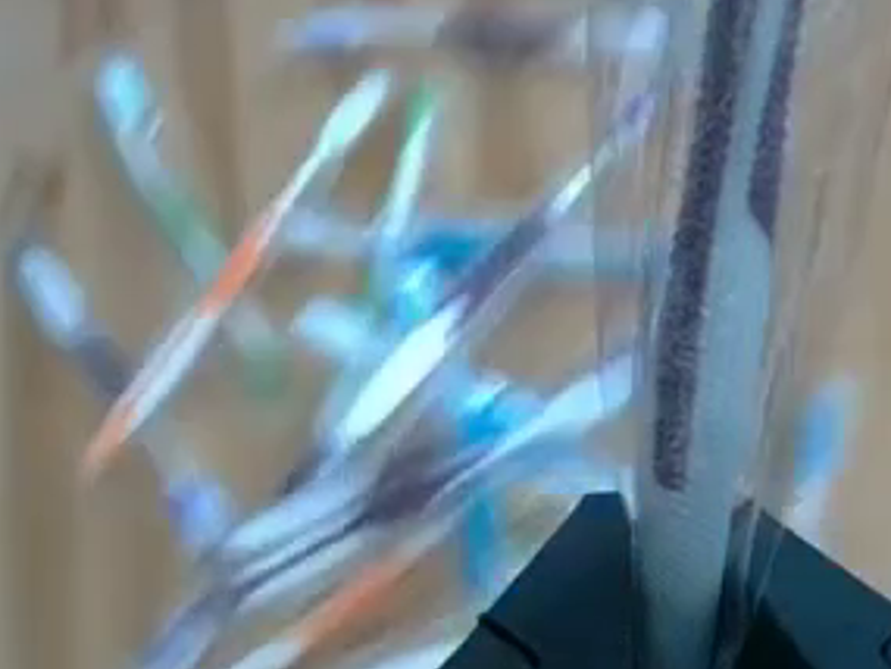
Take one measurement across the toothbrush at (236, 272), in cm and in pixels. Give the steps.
True size ≈ 20.3 cm
Edges: (84, 475), (387, 73)
Size in the image = √((387 − 84)² + (475 − 73)²) = 503 px
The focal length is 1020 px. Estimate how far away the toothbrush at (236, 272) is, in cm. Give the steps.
Depth = focal length × true size ÷ size in the image = 1020 × 20.3 ÷ 503 = 41.2 cm
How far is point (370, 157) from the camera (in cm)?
40.3
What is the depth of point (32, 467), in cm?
41.8
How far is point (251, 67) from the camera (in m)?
0.435
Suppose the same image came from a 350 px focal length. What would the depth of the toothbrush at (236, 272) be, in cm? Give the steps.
Depth = focal length × true size ÷ size in the image = 350 × 20.3 ÷ 503 = 14.1 cm
